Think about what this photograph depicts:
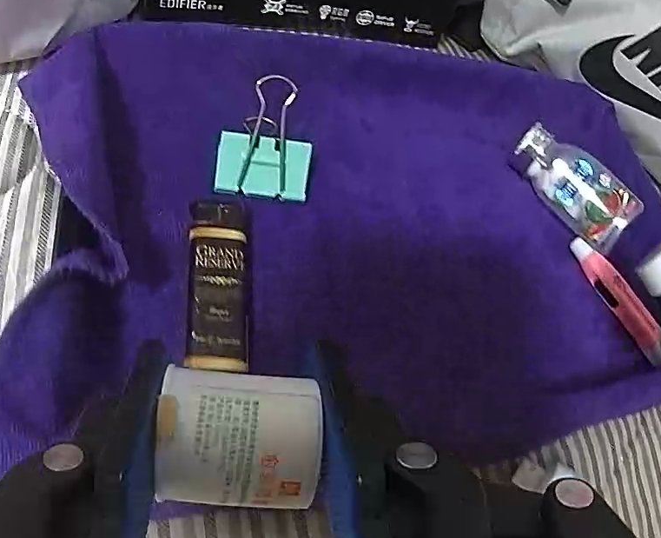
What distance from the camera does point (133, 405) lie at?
0.092m

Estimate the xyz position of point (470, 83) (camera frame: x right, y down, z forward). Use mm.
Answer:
(87, -108, 301)

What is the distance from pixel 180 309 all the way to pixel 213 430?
0.107m

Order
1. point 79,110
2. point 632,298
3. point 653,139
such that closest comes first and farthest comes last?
point 79,110
point 632,298
point 653,139

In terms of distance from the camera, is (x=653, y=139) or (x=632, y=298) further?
(x=653, y=139)

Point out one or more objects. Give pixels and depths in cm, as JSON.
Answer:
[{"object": "purple towel", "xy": [419, 242], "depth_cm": 25.1}, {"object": "small pale cylindrical bottle", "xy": [241, 438], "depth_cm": 9.9}]

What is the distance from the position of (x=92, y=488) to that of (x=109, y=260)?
112 mm

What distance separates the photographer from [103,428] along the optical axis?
0.085 meters

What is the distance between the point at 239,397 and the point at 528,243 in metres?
0.215

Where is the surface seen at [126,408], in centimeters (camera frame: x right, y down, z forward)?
(-3.6, 2.6, 9.1)

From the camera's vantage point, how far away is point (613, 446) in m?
0.229

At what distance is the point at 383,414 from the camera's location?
9.7cm

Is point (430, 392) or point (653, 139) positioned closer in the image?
point (430, 392)

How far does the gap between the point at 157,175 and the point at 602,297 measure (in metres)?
0.240

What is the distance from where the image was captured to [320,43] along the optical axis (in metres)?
0.264

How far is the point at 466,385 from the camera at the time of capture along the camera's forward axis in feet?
0.718

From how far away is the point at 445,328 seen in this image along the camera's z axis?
0.231m

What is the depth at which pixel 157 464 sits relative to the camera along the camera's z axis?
9.7cm
